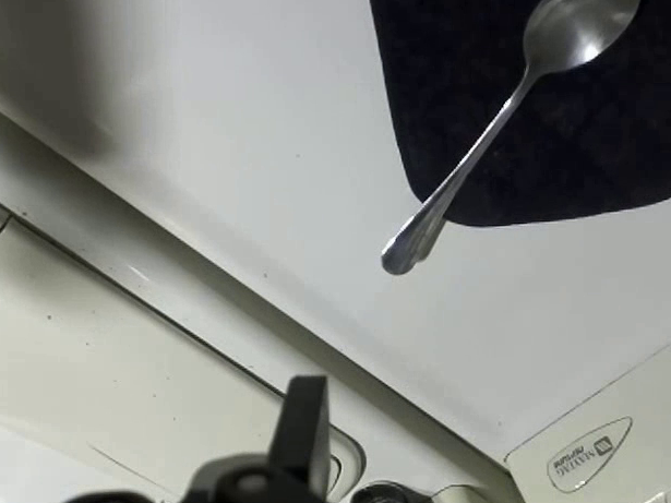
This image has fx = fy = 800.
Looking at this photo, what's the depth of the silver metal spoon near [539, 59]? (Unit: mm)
Looks like 357mm.
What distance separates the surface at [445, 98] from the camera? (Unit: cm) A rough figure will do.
Somewhere near 37cm.
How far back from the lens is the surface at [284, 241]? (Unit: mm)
Estimated at 421mm.
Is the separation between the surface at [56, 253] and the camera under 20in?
Yep
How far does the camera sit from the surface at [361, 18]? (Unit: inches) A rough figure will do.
Approximately 14in.
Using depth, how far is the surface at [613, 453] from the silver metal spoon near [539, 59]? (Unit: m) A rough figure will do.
Approximately 0.24m.
